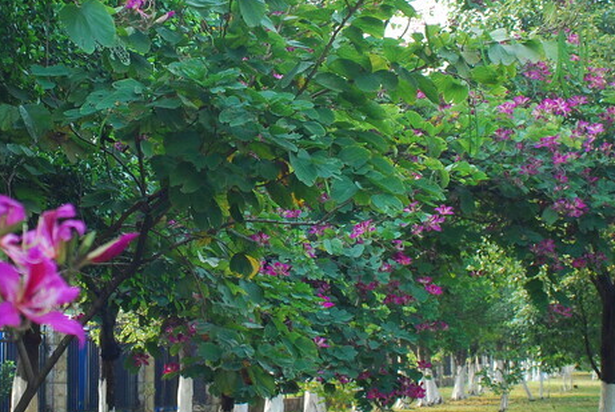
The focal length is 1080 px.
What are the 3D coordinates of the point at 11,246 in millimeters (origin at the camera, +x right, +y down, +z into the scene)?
(-378, 52, 1361)

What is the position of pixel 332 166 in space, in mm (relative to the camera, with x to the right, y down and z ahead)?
(98, -158, 4240)

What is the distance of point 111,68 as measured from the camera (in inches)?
190

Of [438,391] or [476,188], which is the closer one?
[476,188]

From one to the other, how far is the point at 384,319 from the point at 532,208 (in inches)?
81.3

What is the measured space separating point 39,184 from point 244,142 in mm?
1493

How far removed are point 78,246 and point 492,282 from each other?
47.4ft

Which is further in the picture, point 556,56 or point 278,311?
point 278,311

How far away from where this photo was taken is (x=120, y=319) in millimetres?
16908

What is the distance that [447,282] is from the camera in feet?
39.4

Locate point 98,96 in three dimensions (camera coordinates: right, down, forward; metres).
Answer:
(-0.88, -0.46, 4.47)

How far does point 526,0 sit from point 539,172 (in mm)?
4788

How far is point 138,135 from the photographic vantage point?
15.6ft

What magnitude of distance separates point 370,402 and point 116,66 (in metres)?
7.97

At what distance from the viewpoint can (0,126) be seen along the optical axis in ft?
15.5

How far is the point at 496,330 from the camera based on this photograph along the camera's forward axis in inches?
1266

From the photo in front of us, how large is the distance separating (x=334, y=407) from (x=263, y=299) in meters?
6.84

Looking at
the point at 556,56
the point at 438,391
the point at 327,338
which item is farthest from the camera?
the point at 438,391

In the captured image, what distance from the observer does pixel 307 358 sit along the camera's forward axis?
8.03 metres

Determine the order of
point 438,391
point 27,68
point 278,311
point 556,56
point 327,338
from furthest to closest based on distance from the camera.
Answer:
point 438,391 > point 327,338 > point 278,311 > point 27,68 > point 556,56

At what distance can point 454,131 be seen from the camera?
9.45m

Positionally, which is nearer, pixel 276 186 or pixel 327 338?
pixel 276 186

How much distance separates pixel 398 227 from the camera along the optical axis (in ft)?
33.0
